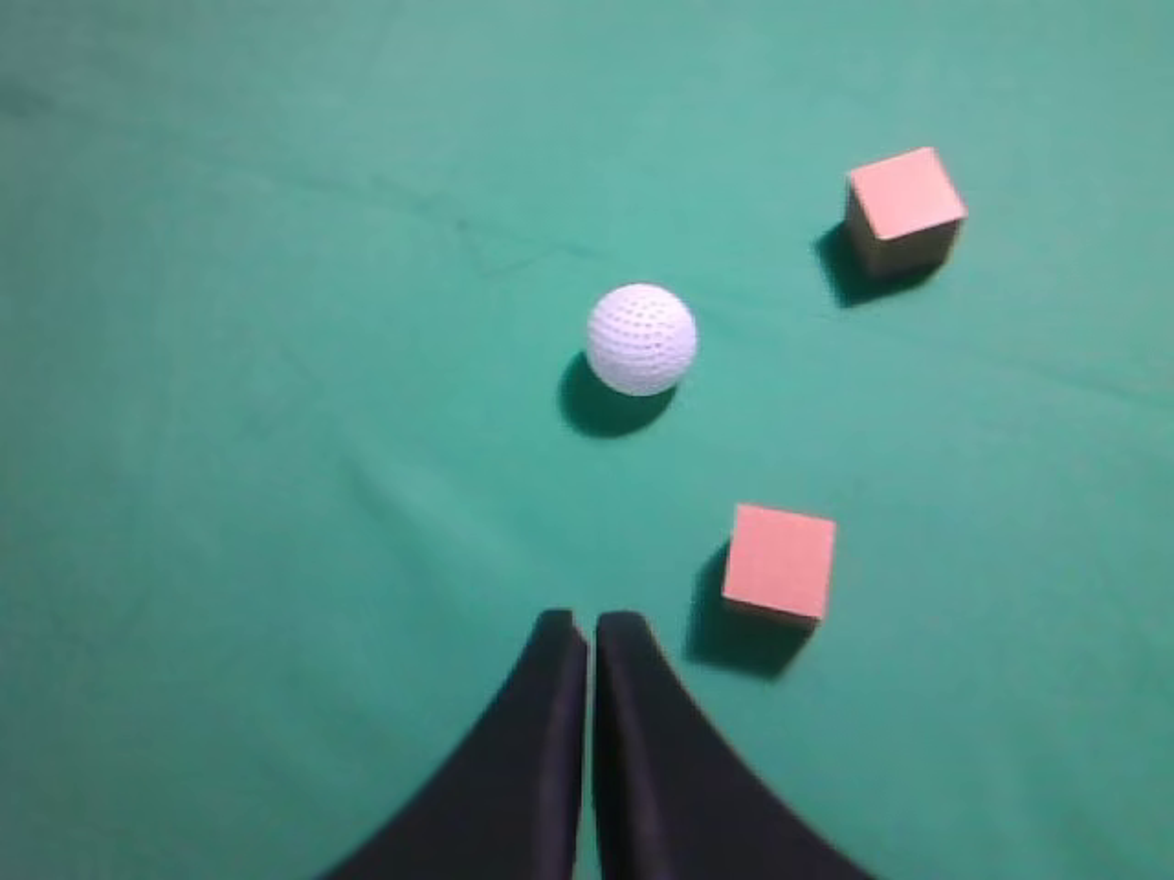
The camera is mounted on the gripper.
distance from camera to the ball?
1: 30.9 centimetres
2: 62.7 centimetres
1

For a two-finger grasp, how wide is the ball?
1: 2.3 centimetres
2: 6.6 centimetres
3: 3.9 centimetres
3

